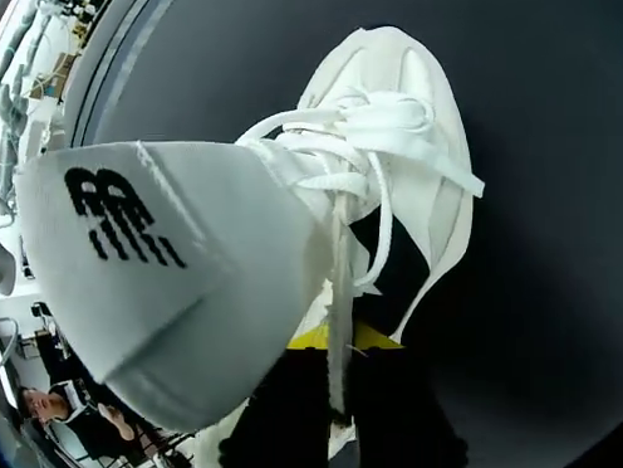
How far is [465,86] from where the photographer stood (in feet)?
0.539

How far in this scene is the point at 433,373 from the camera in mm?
190

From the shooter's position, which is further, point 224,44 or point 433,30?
point 224,44

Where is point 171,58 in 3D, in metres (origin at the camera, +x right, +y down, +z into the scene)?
(-0.264, -0.306, 0.348)

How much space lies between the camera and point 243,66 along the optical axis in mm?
267

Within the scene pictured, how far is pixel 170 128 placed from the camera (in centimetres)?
33.4

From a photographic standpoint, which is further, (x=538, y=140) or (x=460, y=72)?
(x=460, y=72)

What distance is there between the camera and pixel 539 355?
14.5 cm

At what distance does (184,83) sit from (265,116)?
0.646ft

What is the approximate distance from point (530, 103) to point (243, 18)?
1.197 feet

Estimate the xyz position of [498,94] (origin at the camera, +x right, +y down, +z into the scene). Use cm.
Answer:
(14.8, -11.4, 15.2)

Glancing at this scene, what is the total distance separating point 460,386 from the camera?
0.179 metres

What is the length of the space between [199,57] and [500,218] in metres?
0.433

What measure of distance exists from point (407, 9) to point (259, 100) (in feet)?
0.603

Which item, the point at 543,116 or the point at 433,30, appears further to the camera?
the point at 433,30

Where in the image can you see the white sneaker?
(388, 141)

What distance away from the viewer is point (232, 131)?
0.273 meters

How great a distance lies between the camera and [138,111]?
395 mm
